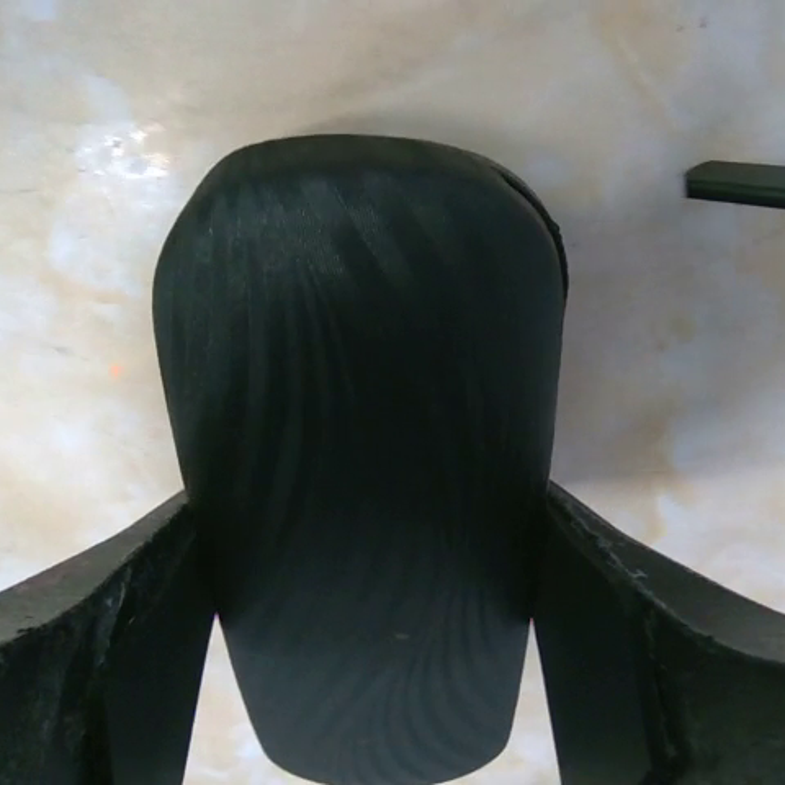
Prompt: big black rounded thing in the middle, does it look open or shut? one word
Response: Shut

Prompt: How far is the black rounded case located at (362, 409) from the end of the gripper fingers (centimetres)? Format: JSON
Response: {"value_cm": 4.5}

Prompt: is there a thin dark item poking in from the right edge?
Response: yes, a dark bar-like item

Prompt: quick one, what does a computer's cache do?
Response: It keeps frequently used data close at hand so it can be accessed faster.

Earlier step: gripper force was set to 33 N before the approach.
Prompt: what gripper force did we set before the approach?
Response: 33 N

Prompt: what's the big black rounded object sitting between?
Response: the two gripper fingers

